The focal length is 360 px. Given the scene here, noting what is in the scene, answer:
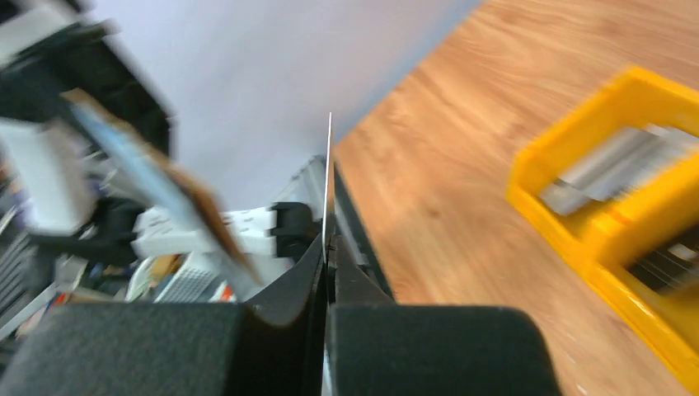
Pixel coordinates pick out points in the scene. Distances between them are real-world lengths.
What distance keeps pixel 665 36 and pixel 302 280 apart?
0.57 metres

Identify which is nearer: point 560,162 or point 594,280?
point 594,280

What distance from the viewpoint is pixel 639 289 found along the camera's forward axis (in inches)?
12.82

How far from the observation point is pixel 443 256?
1.623 ft

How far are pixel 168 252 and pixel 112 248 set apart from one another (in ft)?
0.23

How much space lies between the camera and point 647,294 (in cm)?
32.0

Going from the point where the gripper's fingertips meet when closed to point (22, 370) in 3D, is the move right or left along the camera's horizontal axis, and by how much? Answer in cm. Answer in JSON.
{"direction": "left", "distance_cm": 2.2}

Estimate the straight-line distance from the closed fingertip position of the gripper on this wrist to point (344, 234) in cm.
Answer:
51.3

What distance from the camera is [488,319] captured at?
0.108 feet

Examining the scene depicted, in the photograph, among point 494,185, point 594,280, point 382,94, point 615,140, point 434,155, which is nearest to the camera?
point 594,280

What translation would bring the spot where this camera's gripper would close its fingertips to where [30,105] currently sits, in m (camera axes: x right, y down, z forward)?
(-0.227, -0.086, 0.110)

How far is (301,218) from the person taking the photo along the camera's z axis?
54.8 cm

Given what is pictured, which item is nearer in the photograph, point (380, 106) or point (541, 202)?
point (541, 202)

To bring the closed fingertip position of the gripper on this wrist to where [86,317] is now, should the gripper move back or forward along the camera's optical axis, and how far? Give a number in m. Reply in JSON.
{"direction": "back", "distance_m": 0.116}

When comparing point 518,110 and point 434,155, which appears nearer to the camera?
point 518,110

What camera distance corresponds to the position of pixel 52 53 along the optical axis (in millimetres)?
238

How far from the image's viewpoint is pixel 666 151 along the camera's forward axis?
34.8 centimetres

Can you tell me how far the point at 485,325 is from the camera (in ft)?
0.11

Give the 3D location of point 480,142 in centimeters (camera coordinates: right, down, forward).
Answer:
(20.7, -8.3, 54.7)

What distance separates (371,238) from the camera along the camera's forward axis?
604 mm

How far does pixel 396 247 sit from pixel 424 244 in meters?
0.05

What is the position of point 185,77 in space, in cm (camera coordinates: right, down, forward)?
(-31.0, -22.7, 67.8)

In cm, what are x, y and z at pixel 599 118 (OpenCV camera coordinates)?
(27.3, -8.3, 37.8)

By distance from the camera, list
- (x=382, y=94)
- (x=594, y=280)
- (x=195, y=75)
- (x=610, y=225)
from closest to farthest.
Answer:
(x=610, y=225) < (x=594, y=280) < (x=195, y=75) < (x=382, y=94)

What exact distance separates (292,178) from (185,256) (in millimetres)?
321

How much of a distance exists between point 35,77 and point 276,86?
1.716ft

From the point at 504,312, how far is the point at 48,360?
4.1 centimetres
